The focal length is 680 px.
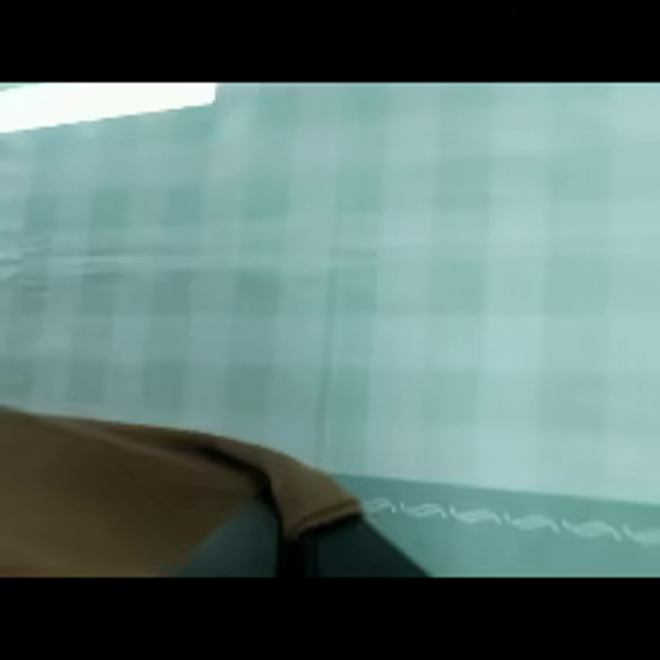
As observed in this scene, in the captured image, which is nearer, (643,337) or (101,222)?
(643,337)

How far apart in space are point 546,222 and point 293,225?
0.626ft

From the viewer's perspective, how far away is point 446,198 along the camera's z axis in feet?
1.655

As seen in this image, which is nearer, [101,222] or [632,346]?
[632,346]

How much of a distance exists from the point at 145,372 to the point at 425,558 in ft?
0.893

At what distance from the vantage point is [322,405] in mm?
511

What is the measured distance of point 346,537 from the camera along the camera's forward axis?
0.498 feet

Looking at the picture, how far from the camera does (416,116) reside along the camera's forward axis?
1.737 feet

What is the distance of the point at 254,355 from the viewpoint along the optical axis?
53.9cm

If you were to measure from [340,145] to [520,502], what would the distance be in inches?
12.07

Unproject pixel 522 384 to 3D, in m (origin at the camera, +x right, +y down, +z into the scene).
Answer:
(0.161, 0.012, 0.460)

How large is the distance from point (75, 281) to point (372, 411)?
0.995 ft

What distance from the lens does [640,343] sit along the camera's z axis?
0.438 meters

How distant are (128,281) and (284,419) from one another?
19.4 cm

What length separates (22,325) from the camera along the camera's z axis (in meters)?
0.631

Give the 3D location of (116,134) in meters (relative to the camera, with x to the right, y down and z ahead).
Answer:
(-0.159, -0.218, 0.633)

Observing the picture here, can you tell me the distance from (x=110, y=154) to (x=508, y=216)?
0.364 meters

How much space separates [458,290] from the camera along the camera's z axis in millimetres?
489

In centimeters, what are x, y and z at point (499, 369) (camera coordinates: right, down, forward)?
(14.7, 0.2, 46.7)

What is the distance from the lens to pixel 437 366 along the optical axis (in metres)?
0.483
